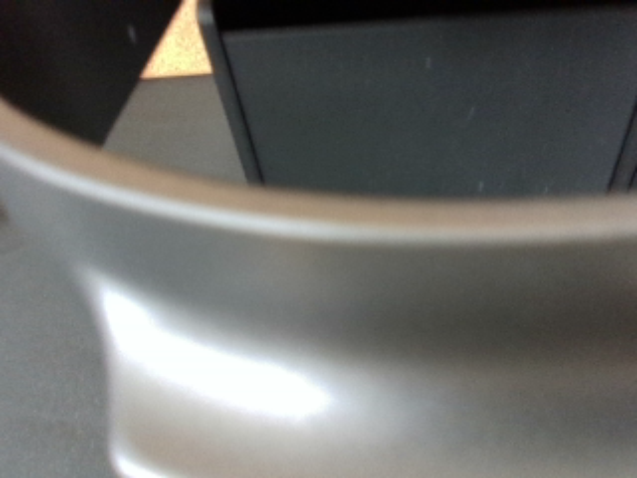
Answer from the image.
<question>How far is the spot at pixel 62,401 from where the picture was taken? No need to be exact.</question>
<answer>35 cm.</answer>
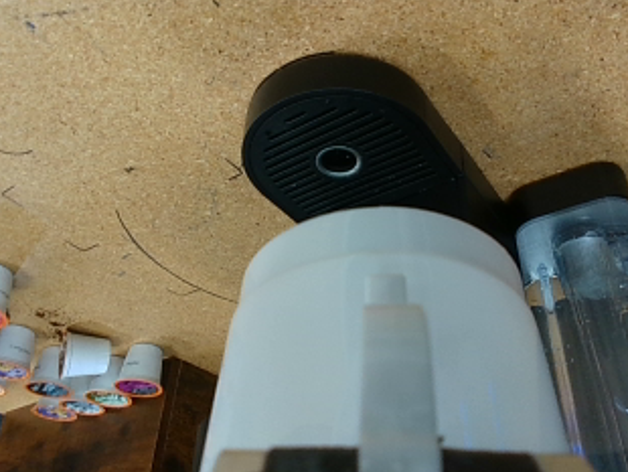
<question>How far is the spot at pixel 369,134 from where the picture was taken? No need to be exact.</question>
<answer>35 cm.</answer>
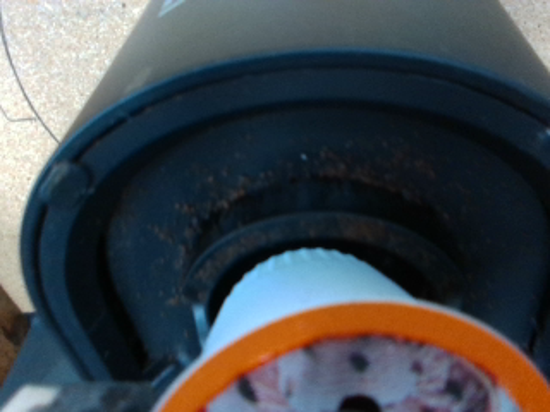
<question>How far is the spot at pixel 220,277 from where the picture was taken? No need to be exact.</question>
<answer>10 cm.</answer>
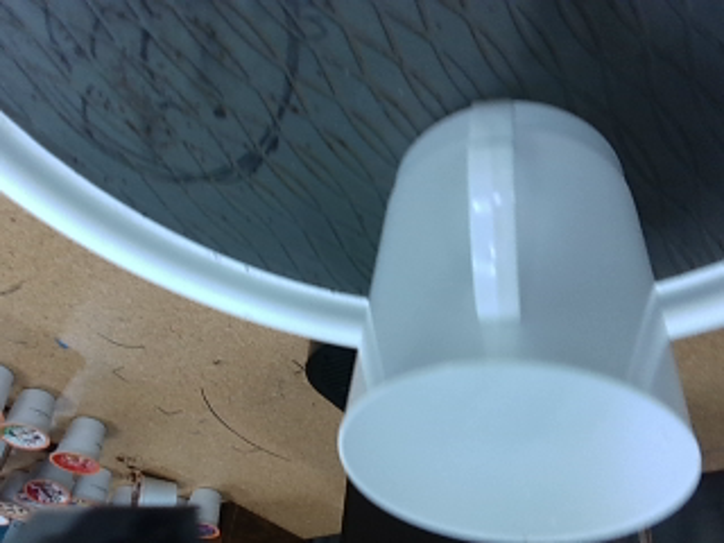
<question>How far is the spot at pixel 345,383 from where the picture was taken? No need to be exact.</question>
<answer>57 cm.</answer>
